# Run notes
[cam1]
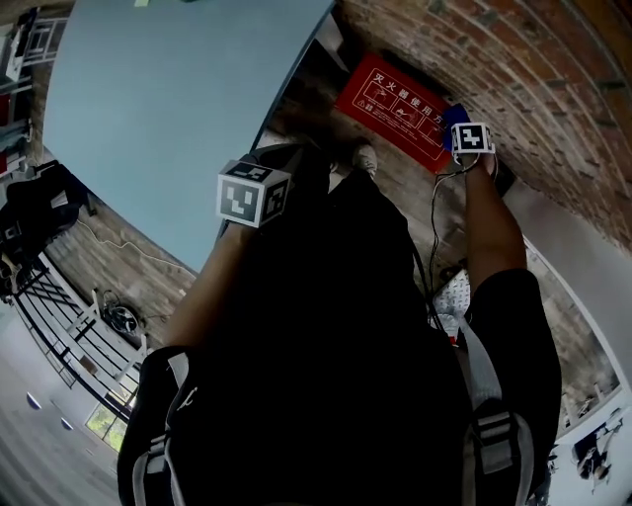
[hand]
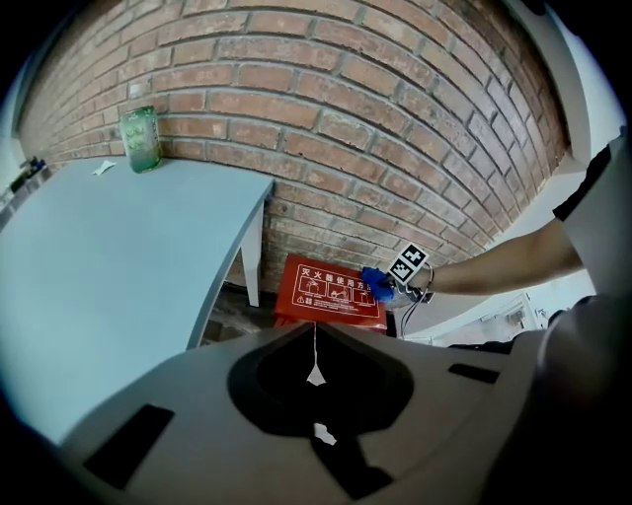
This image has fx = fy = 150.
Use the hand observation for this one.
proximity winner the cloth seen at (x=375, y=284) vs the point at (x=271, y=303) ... The cloth seen at (x=375, y=284).
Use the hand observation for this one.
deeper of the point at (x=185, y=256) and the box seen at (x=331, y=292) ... The box seen at (x=331, y=292).
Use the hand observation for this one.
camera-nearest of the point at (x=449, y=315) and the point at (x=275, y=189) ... The point at (x=275, y=189).
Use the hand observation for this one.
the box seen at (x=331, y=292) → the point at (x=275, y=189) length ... 13.3 inches.
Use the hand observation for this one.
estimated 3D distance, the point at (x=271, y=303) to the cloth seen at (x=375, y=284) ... 26.2 inches.
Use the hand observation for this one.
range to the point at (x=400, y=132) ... 9.6 inches.
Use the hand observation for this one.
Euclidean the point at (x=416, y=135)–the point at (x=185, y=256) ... 18.5 inches.
